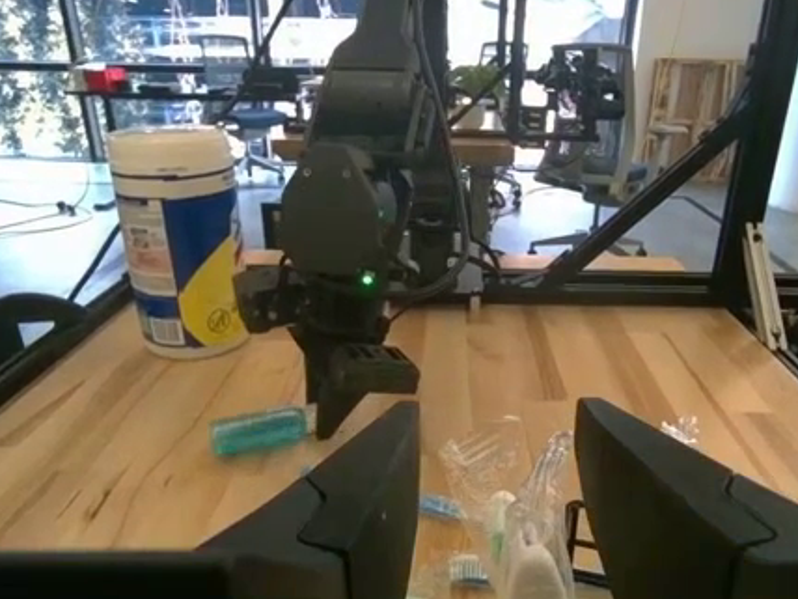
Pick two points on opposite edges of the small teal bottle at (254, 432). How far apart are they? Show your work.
Actual span ~ 7.3 cm
Opposite edges: (212, 441), (309, 422)
Span in pixels = sqrt((309 - 212)**2 + (441 - 422)**2) = 99 px
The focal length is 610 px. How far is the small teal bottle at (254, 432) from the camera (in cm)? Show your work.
Distance from the camera = focal length * actual span / span in pixels = 610 * 7.3 / 99 = 45.0 cm
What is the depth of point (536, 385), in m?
0.56
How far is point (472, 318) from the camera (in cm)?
69.9
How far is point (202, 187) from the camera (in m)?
0.53
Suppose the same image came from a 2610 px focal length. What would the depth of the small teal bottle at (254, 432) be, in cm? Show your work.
Distance from the camera = focal length * actual span / span in pixels = 2610 * 7.3 / 99 = 192.5 cm
